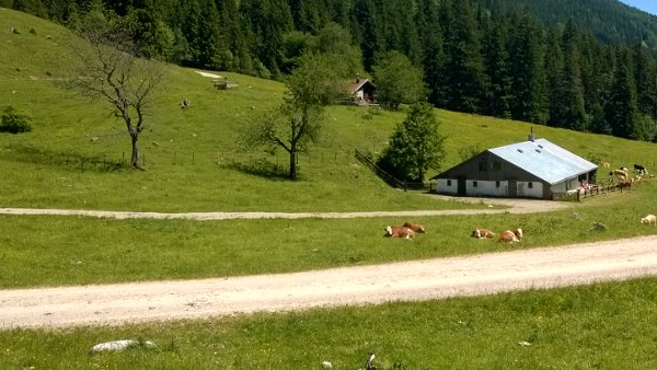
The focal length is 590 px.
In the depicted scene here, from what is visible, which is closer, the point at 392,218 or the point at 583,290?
the point at 583,290

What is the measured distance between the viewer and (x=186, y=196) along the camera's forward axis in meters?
44.6

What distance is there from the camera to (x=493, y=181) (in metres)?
67.8

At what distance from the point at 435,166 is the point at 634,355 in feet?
195

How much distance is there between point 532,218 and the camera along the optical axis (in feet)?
104

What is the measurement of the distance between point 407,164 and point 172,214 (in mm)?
34722

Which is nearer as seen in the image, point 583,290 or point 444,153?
point 583,290

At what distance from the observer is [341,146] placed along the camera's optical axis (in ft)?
232

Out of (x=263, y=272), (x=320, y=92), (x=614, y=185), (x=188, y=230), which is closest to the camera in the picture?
(x=263, y=272)

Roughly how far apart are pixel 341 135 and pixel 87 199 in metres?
38.3

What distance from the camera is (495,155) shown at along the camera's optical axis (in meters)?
67.4

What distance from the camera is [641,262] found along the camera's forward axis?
19166 mm

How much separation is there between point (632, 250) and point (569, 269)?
353cm

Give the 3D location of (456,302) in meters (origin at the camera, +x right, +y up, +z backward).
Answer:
(3.78, -3.47, -17.17)

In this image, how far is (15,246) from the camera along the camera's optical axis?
28221 mm

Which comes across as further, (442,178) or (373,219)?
(442,178)

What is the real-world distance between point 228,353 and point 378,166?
180 ft

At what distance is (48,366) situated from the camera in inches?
500

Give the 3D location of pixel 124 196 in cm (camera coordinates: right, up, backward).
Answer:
(-1390, -76, -4280)

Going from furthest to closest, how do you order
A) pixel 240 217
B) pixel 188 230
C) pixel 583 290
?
pixel 240 217 → pixel 188 230 → pixel 583 290

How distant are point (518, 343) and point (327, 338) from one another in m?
4.80

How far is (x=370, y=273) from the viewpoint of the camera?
71.3 ft

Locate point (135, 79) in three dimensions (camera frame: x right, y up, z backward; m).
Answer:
(-19.07, 10.62, -61.59)
